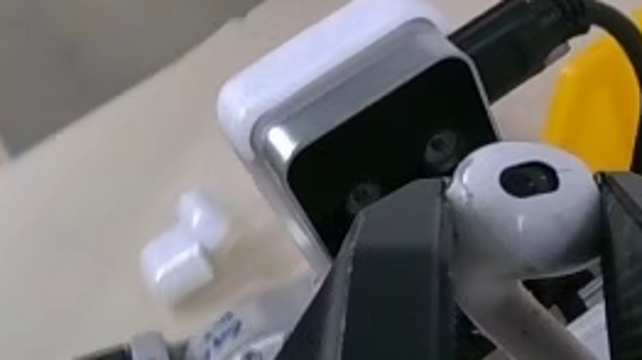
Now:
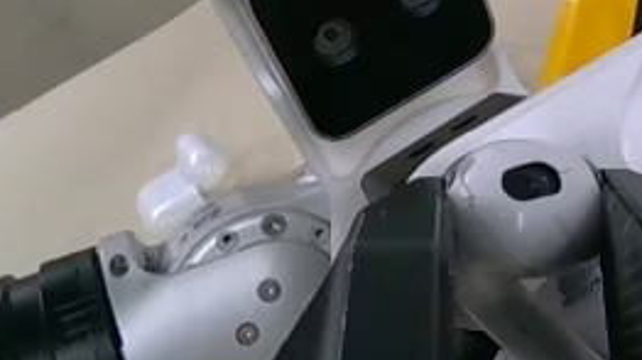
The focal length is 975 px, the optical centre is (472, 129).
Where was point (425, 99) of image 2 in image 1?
hidden
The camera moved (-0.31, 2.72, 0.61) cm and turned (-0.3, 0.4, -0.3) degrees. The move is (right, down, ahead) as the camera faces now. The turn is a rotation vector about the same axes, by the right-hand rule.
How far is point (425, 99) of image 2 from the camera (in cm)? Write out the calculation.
In image 1: hidden, so can't triangulate
Estimated depth: about 19.1 cm
